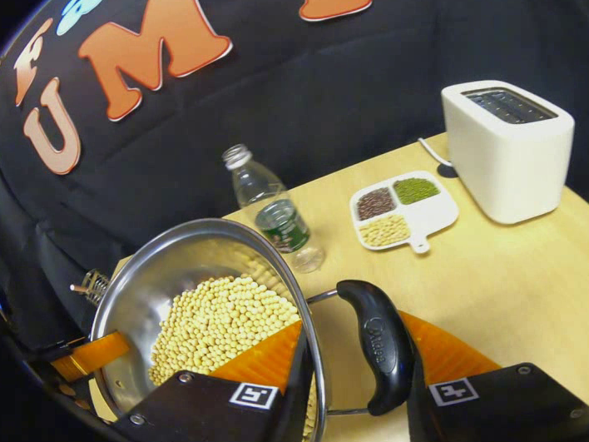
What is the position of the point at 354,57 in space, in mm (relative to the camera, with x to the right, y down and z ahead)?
(113, -400, 465)

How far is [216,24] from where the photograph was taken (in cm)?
40.2

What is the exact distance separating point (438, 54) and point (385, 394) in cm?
70.1

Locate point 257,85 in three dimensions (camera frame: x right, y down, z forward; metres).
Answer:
(-0.094, -0.324, 0.503)

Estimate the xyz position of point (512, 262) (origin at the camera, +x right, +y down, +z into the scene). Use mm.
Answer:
(259, 65, 240)

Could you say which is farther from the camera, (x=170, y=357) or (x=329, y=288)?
(x=329, y=288)

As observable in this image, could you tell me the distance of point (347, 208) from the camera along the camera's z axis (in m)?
0.467

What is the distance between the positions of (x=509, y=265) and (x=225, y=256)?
0.315 meters

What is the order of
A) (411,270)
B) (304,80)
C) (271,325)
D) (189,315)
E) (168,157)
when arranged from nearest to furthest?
1. (271,325)
2. (189,315)
3. (411,270)
4. (304,80)
5. (168,157)

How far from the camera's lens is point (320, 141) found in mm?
603

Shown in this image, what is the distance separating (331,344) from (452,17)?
2.563ft

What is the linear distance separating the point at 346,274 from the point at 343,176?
280 millimetres

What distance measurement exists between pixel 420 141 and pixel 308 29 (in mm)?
380

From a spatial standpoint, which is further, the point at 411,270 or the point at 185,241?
the point at 411,270

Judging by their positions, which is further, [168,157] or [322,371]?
[168,157]

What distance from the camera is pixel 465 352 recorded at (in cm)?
8.0

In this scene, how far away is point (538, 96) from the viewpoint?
441 mm

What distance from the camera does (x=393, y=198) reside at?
1.361 ft

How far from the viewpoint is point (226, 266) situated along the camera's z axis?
0.233 meters

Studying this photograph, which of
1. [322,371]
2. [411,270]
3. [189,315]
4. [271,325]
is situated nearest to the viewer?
[322,371]

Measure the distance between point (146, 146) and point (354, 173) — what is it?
52.0cm

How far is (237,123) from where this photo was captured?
0.560 metres

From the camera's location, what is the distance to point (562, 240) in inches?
8.25
